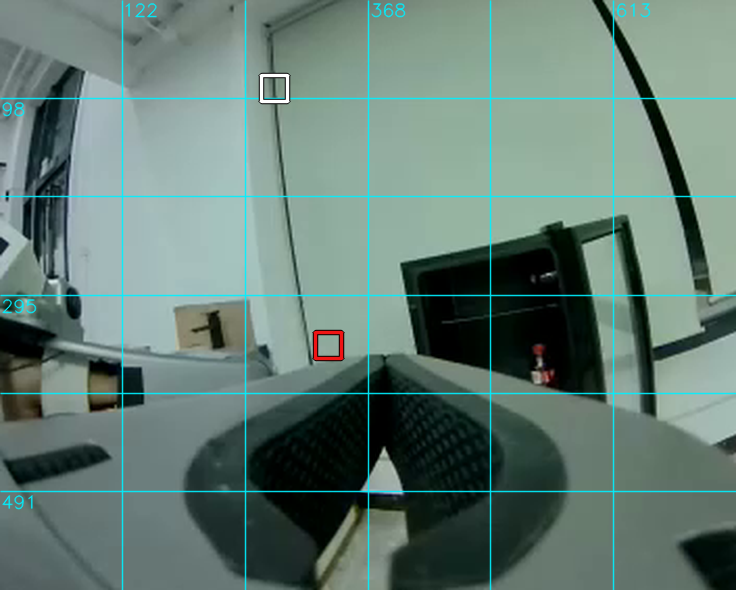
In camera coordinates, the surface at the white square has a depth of 1.5 m.
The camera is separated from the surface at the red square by 1.6 m.
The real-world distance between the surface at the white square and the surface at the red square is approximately 1.5 m.
